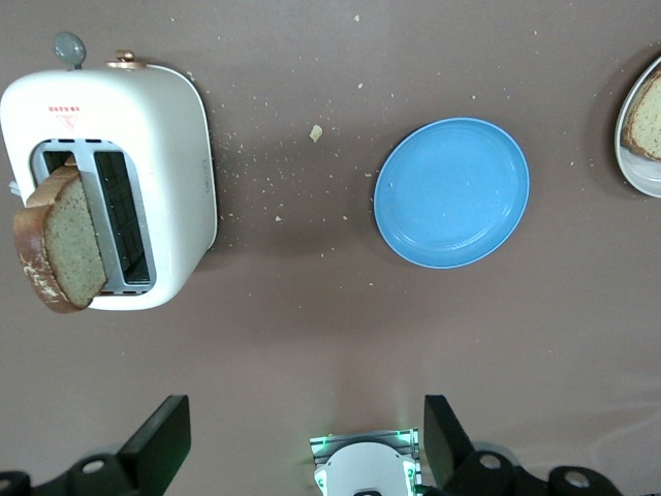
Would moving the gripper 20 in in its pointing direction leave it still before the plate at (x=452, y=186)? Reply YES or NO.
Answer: NO
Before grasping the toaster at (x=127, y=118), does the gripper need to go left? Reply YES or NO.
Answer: YES
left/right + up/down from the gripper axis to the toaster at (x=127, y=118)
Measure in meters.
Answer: Go 0.158 m to the left and 0.157 m up.
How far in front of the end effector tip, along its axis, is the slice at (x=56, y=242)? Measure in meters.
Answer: 0.146 m or so.
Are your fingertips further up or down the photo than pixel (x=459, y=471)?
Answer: In the photo, the fingertips appear further up.
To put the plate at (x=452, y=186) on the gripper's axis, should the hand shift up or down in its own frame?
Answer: To aim directly at the plate at (x=452, y=186), the end effector must shift, in its own frame, up.
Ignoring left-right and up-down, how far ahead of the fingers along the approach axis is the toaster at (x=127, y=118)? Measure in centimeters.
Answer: Looks like 17.3 cm.
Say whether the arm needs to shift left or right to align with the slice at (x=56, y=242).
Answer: left
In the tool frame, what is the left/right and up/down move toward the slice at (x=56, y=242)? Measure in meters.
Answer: The sideways and vertical offset from the gripper's axis to the slice at (x=56, y=242) is 0.203 m to the left and 0.057 m up.
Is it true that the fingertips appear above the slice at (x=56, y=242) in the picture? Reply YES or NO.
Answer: NO.
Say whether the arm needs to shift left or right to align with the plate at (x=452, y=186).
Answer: Right, no doubt.
